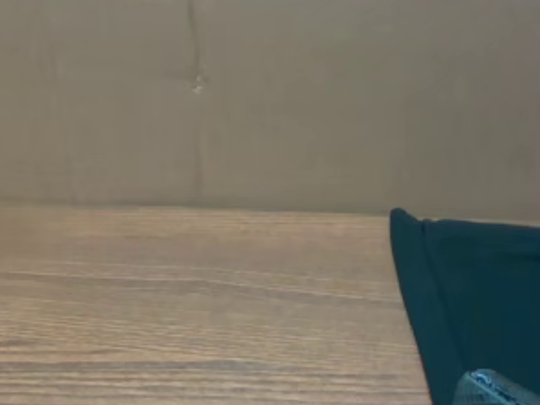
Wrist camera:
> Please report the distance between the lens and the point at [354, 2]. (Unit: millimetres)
561 mm
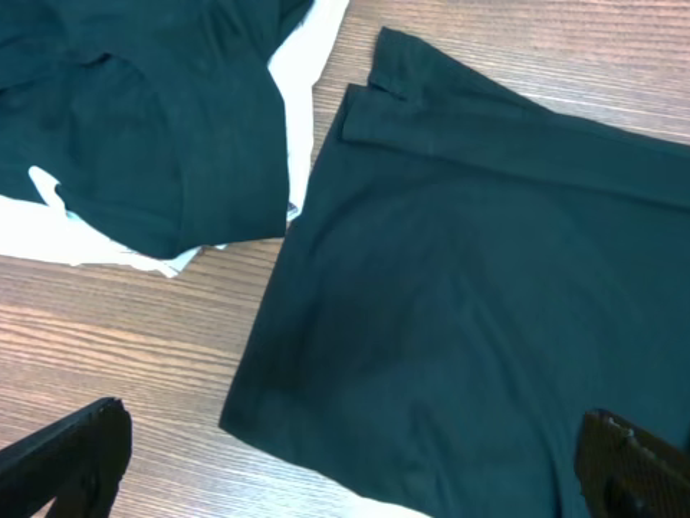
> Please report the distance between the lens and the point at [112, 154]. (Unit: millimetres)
267 mm
